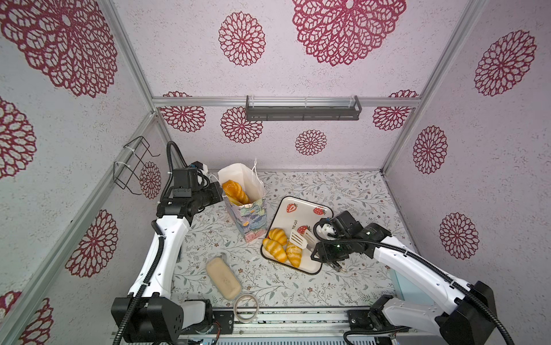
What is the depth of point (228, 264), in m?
0.90
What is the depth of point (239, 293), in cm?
79.7
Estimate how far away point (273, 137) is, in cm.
112.3
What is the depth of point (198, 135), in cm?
109.3
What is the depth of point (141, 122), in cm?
90.5
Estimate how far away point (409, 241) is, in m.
0.96
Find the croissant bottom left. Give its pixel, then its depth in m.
(275, 249), 0.888 m
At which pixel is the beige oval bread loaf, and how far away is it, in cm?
(220, 274), 83.3 cm
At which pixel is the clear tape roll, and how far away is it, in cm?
(254, 317), 75.7 cm
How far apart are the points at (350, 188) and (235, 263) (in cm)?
71.0
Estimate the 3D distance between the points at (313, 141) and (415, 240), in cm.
69.1
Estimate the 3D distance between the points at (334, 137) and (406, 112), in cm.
34.3
